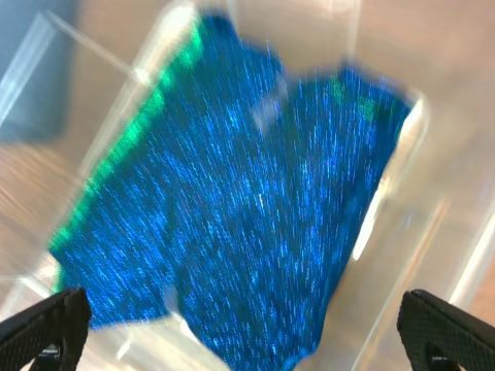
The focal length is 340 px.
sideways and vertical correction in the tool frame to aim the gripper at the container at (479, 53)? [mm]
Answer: 176 millimetres right and 58 millimetres up
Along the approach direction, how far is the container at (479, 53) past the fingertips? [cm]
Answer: 19.7 centimetres
